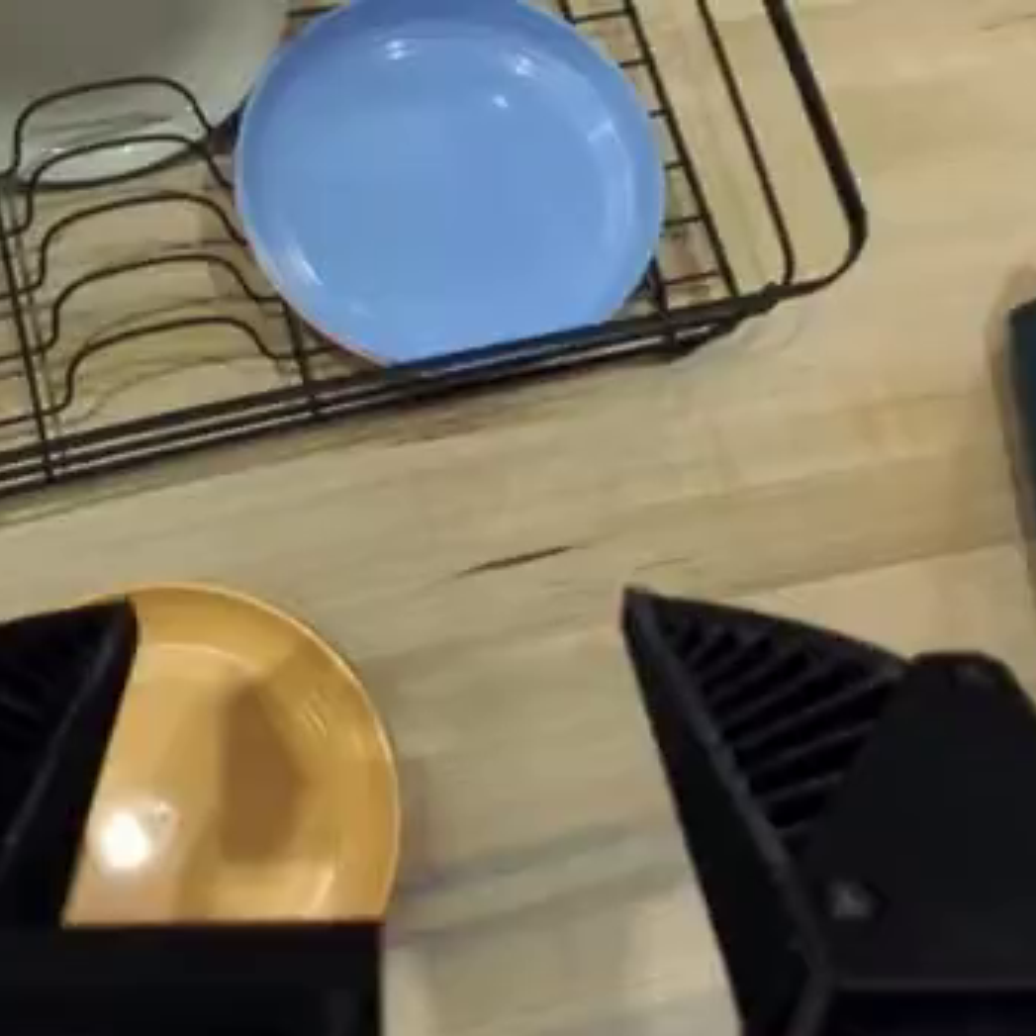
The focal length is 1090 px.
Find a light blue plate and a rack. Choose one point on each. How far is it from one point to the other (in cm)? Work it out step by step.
Light blue plate: at (446, 173), depth ≈ 47.0 cm
Rack: at (289, 328), depth ≈ 46.7 cm
Difference in the image plane ≈ 9.6 cm
Depth difference = 47.0 − 46.7 = 0.3 cm
Distance = √(difference in the image plane² + depth difference²) = √(9.6² + 0.3²) = 9.6 cm
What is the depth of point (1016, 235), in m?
0.514
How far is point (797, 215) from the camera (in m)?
0.506
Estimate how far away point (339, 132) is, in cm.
46.7
